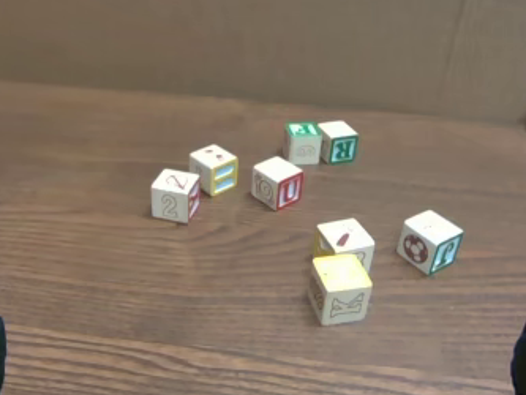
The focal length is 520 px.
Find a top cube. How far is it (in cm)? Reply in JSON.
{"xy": [338, 152], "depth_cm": 49.3}
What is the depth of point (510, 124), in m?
0.60
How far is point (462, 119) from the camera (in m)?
0.60
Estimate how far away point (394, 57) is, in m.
0.59
